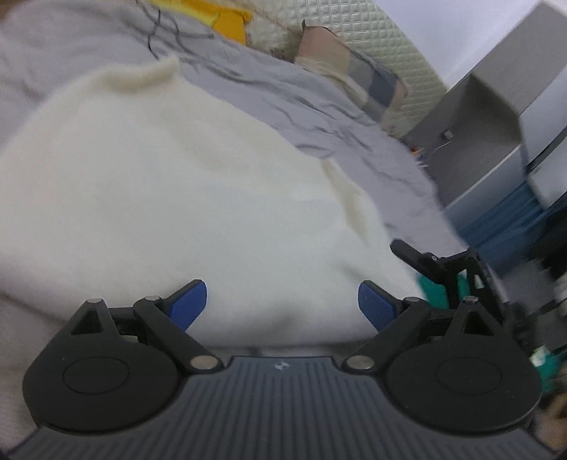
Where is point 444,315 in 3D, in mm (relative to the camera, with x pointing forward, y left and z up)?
(82, -61, -35)

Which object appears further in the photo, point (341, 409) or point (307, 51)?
point (307, 51)

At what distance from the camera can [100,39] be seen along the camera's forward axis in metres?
0.360

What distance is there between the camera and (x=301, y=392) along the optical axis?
5.0 cm

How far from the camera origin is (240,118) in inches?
15.67

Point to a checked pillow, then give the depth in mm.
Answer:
(361, 81), 1128 mm

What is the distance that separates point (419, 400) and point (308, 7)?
4.318 ft

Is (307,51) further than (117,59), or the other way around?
(307,51)

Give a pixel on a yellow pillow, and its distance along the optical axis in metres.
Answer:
(226, 17), 0.758 metres

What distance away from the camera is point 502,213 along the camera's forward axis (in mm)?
2134

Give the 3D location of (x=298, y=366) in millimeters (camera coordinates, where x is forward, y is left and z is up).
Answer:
(59, -4, -36)

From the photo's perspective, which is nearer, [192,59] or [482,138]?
[192,59]

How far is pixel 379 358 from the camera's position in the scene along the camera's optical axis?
61 mm

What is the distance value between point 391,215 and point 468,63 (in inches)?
61.21

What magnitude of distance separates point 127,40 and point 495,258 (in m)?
2.521

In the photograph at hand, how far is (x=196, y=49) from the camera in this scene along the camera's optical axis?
1.819 ft

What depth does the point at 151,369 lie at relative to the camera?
0.052m

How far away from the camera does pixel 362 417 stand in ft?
0.136

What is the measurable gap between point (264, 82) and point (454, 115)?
164.8 centimetres

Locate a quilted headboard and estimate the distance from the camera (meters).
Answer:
[386,46], 1.098 meters

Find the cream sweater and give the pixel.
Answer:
[170, 198]
